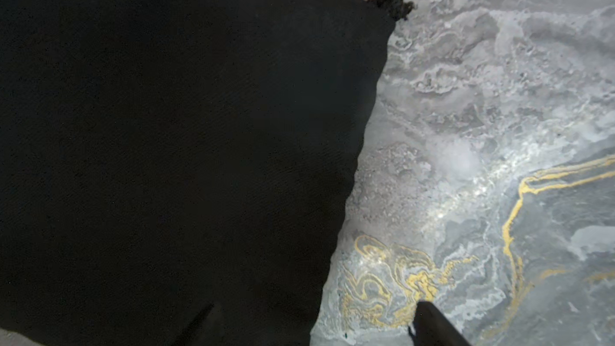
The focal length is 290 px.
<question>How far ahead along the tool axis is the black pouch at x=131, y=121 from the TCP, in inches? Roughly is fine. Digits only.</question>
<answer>2</answer>
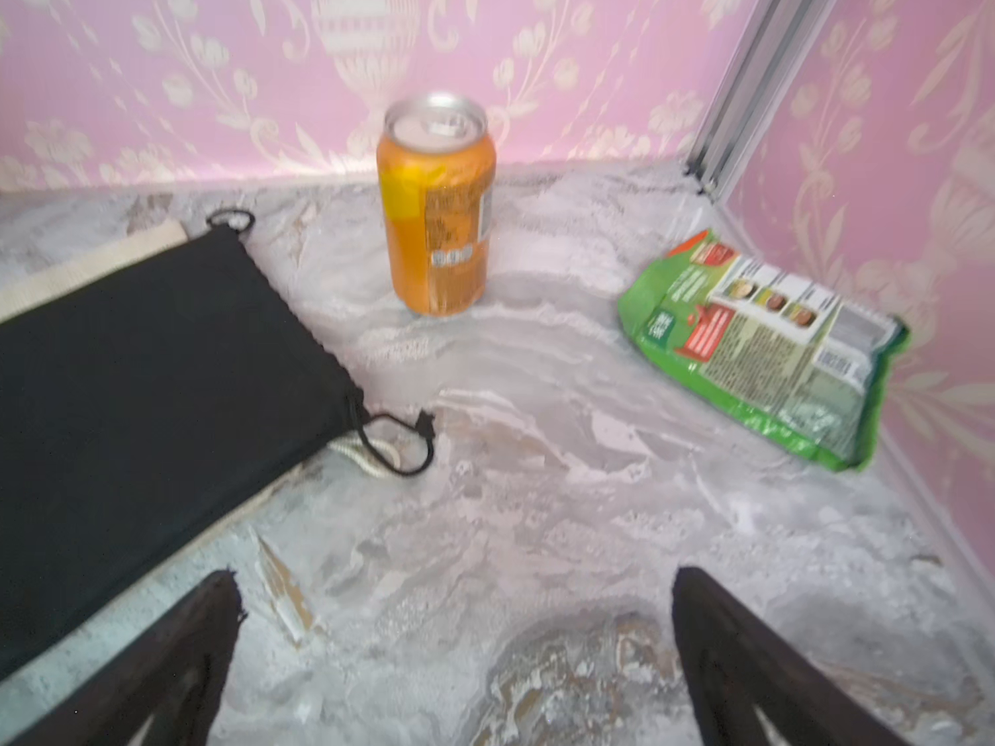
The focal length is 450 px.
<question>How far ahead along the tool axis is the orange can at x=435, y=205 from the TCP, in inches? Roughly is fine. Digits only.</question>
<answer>7</answer>
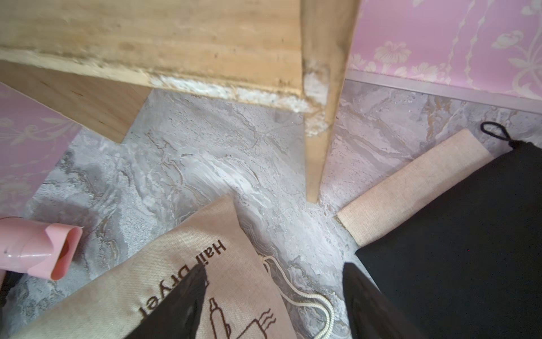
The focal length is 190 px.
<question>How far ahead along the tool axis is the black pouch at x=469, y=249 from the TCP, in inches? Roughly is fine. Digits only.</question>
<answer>3</answer>
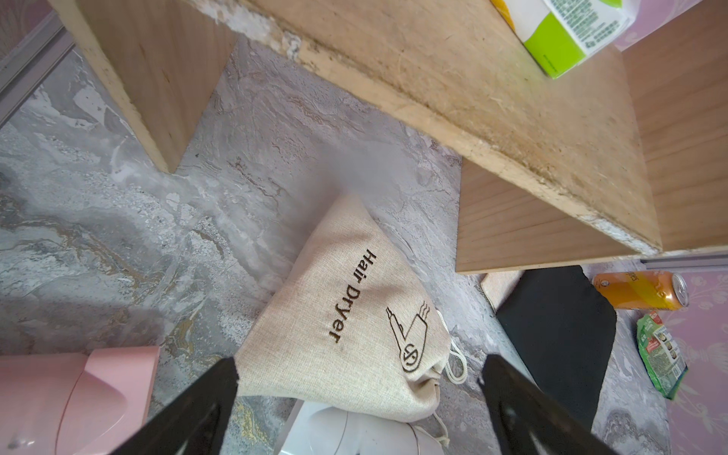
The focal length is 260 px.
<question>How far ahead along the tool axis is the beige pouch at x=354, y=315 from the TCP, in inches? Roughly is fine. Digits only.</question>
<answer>4</answer>
